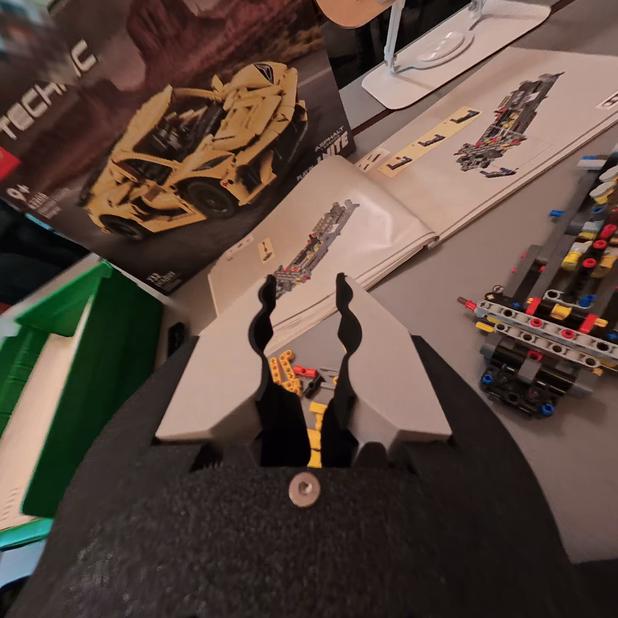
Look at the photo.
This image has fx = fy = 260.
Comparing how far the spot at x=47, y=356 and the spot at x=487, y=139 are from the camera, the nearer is the spot at x=487, y=139.
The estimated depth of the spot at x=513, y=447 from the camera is 0.061 metres.
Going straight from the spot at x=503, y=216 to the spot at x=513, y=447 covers 0.259 metres.
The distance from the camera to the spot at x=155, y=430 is 0.064 metres.
